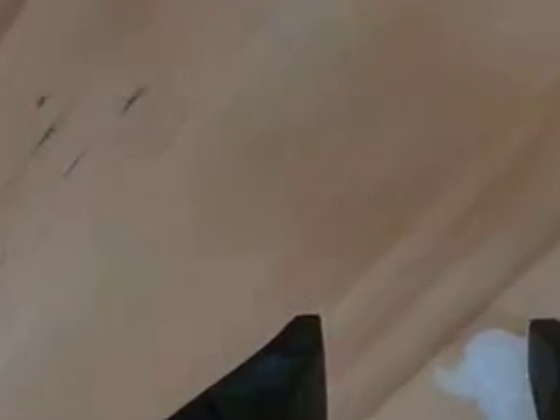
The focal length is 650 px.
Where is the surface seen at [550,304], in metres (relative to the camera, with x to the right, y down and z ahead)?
(0.060, 0.021, 0.136)

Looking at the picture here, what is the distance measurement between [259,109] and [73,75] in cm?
3.9

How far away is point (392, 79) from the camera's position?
13.1 cm

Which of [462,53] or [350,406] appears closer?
[462,53]

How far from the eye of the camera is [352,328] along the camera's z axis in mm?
147

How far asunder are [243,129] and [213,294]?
0.038 m

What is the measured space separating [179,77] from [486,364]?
92mm

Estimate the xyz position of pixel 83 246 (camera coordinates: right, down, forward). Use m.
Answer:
(-0.043, 0.008, 0.155)

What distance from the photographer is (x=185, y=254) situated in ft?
0.492

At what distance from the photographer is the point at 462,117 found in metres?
0.130

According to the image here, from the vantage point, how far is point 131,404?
163 mm

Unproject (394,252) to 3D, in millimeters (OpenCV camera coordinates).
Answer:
(25, 9, 140)

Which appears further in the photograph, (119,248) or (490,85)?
(119,248)

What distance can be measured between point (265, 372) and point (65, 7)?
94mm

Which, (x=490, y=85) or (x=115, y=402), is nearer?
(x=490, y=85)

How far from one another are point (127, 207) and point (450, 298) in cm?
7.4

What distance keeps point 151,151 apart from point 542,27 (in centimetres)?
8.5

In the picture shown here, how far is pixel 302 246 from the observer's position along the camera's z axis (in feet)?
0.473

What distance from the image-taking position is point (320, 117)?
0.447 feet

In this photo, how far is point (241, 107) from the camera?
13.9 cm

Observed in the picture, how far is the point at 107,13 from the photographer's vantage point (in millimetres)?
140
